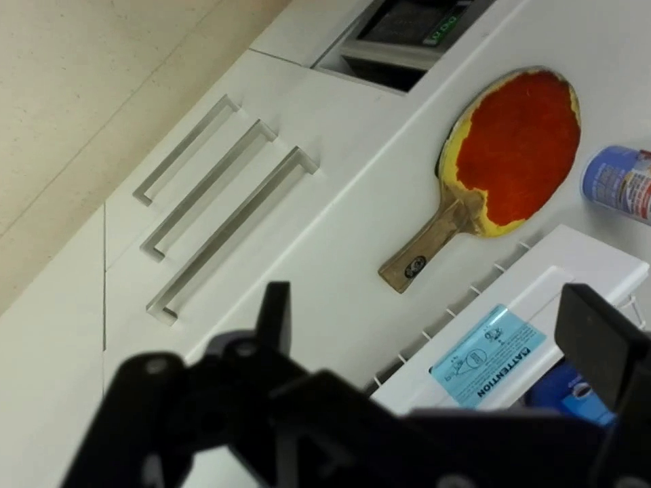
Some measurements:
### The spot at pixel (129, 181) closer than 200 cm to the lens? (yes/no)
Yes

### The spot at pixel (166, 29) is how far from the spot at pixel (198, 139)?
Around 45.5 cm

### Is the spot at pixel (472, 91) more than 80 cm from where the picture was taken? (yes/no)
No

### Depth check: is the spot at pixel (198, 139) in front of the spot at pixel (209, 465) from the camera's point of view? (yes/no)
No

